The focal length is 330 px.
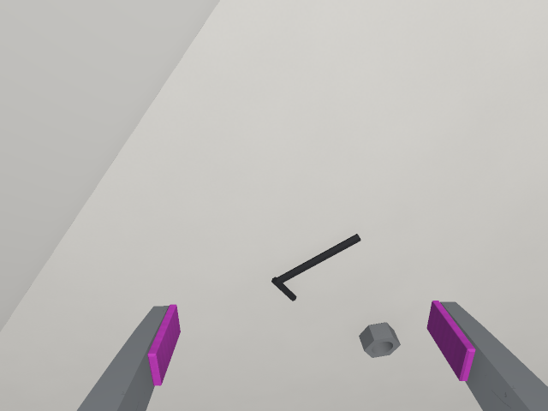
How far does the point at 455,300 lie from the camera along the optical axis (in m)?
0.192

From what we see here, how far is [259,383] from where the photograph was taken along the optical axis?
0.223 metres

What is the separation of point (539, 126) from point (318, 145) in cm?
8.9

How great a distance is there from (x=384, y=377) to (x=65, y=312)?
0.210m

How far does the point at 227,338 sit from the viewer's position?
0.190 m

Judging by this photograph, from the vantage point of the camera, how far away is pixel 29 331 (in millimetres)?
168

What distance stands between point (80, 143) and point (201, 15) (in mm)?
61

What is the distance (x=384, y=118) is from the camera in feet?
0.398

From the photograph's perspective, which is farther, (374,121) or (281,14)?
(374,121)

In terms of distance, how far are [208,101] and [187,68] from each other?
0.012m

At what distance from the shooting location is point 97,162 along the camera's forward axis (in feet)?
0.397

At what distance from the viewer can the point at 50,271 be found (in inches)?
5.78

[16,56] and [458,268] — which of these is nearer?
[16,56]

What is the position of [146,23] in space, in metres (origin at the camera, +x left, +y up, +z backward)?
(0.038, 0.054, -0.097)

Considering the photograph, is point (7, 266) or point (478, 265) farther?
point (478, 265)

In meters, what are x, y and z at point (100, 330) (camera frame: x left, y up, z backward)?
(0.092, -0.066, -0.173)

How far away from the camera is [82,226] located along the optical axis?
5.30 inches
